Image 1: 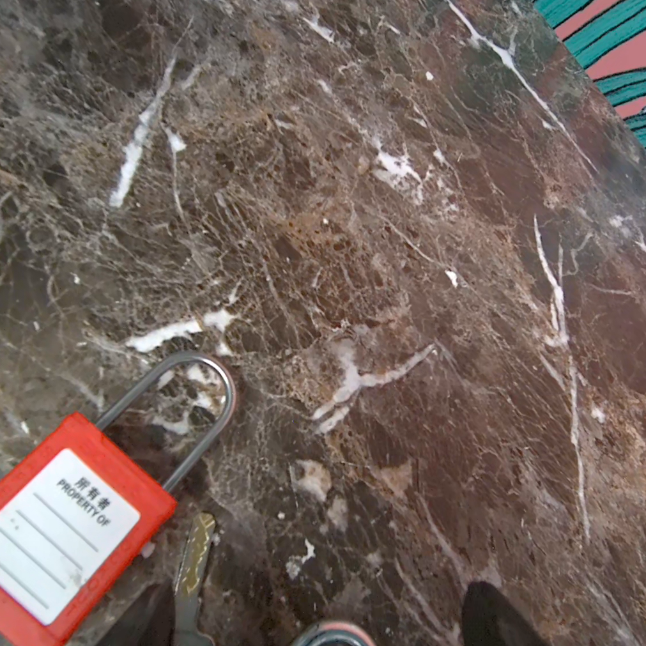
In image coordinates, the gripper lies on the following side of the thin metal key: right.
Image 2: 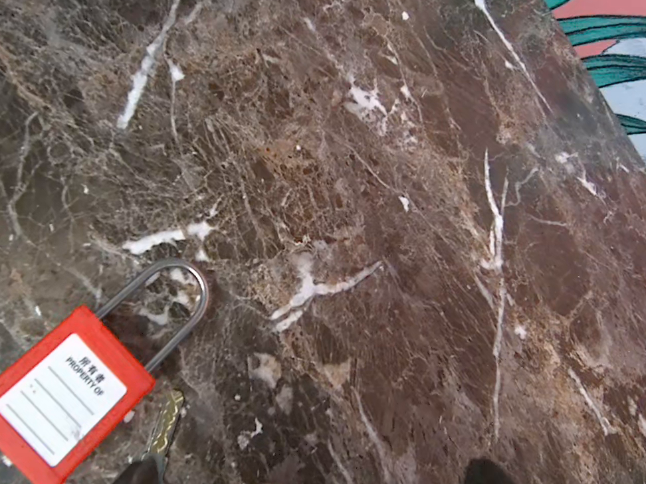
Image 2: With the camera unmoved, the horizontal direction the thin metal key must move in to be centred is right.
